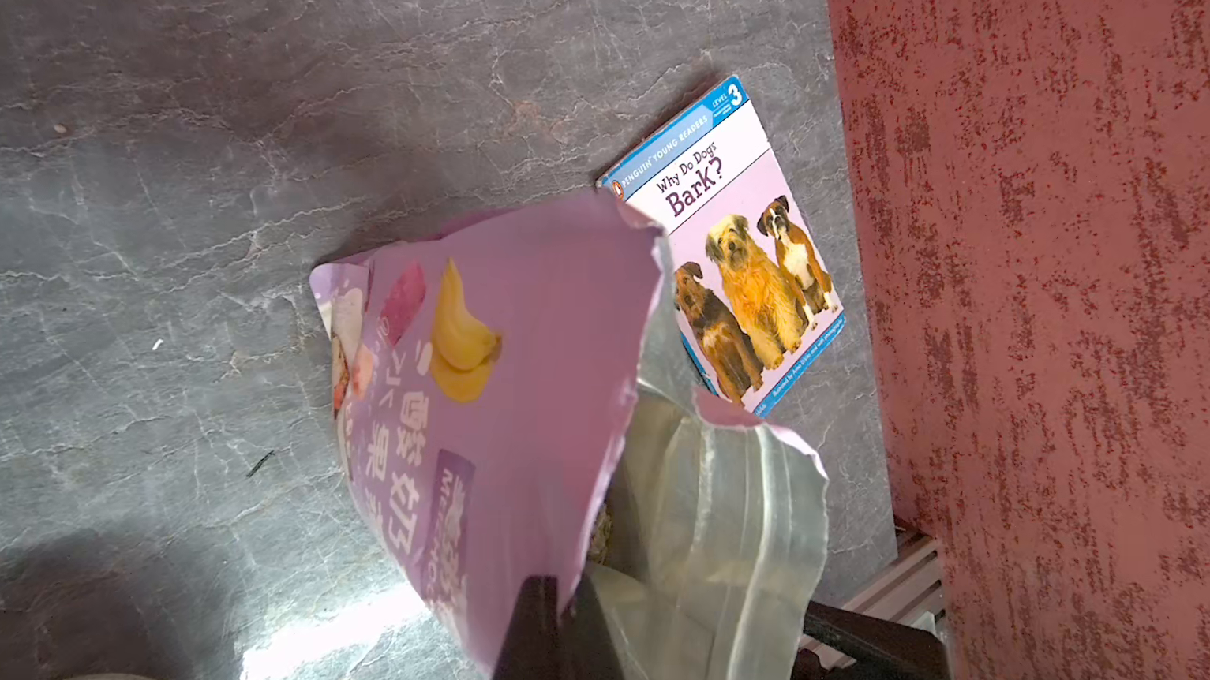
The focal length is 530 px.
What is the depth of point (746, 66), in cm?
45.6
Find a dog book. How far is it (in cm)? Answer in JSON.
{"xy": [754, 293], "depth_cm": 43.1}
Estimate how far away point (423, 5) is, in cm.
31.9
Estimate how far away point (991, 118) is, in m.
0.47
